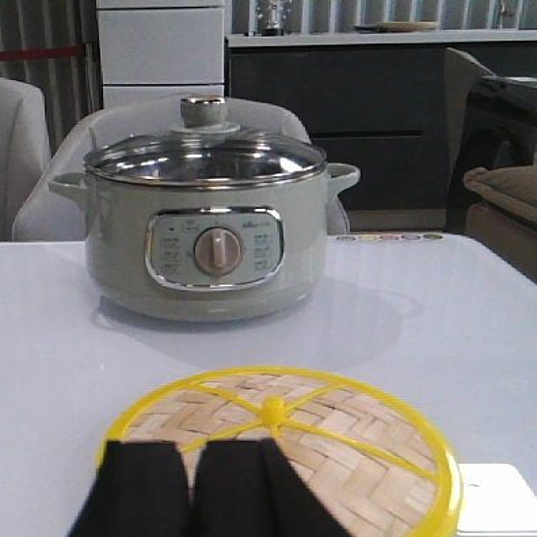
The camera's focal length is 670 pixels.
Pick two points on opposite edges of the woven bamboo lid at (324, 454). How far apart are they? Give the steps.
Physical size ≈ 20.9 cm
Opposite edges: (167, 386), (457, 512)
Size in the image = √((457 − 167)² + (512 − 386)²) = 316 px
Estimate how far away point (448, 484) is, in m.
0.379
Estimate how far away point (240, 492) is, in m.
0.101
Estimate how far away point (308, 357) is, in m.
0.572
